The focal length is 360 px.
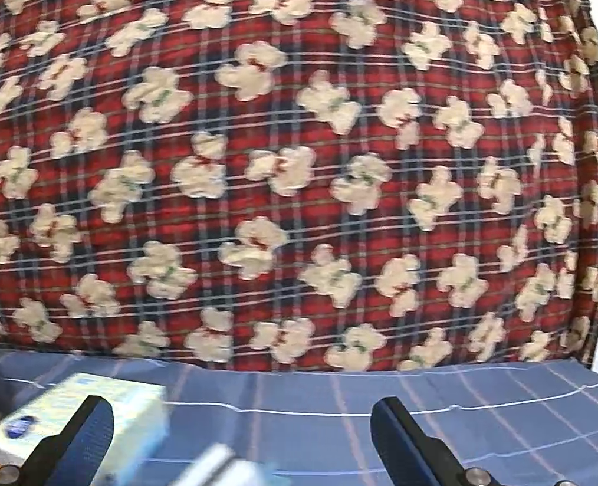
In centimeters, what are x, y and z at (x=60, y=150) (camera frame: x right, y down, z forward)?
(-28.1, -12.6, 36.3)

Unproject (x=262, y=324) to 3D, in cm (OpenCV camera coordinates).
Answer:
(-4.4, 10.0, 43.7)

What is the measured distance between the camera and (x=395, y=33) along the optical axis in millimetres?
418

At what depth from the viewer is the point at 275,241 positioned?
421mm

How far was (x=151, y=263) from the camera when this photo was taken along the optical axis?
0.400m

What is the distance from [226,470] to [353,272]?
321mm

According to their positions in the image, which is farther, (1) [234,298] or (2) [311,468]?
(1) [234,298]

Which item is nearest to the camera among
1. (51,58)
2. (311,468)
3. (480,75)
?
(311,468)

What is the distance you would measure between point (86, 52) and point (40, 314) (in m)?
0.359

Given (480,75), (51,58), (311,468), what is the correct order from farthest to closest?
(480,75) > (51,58) > (311,468)

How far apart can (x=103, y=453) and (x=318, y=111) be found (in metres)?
0.404

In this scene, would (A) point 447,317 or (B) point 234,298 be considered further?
(A) point 447,317

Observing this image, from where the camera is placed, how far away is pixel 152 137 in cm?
37.9

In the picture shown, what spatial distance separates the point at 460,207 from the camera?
1.486ft

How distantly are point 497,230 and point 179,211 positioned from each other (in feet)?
1.373

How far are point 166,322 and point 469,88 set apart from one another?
0.521 metres

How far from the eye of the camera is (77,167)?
0.368 metres

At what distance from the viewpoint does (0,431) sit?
0.516 feet

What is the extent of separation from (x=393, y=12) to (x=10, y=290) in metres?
0.639

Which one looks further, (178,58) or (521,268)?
(521,268)

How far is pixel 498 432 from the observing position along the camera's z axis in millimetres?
299

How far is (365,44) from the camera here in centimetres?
41.0

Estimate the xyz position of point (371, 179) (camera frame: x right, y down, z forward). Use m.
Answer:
(0.089, -0.078, 0.431)
